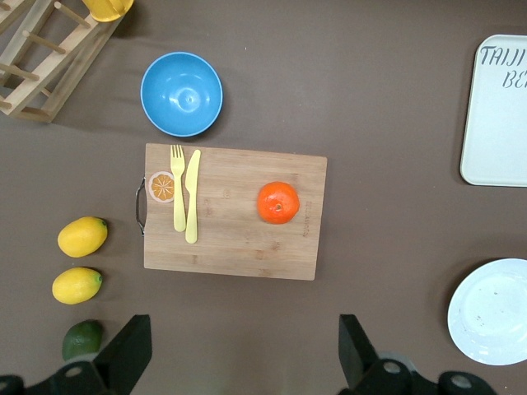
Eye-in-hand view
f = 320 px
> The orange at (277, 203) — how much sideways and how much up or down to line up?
About 2.8cm right and 2.5cm up.
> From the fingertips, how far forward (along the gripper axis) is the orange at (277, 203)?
Still 37.5cm.
